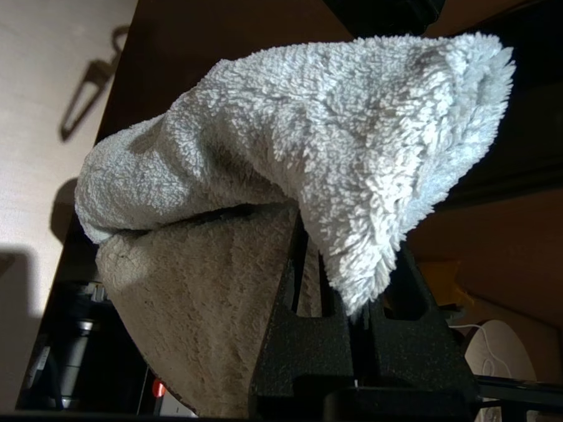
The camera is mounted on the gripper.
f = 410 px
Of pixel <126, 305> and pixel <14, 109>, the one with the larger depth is pixel <14, 109>.
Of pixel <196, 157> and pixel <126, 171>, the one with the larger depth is pixel <126, 171>.
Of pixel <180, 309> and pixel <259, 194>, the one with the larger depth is pixel <180, 309>.
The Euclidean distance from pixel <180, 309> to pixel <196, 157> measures 63mm.
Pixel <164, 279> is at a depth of 174mm.
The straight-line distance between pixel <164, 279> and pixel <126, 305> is 25mm.
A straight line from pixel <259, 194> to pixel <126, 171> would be 73mm long.
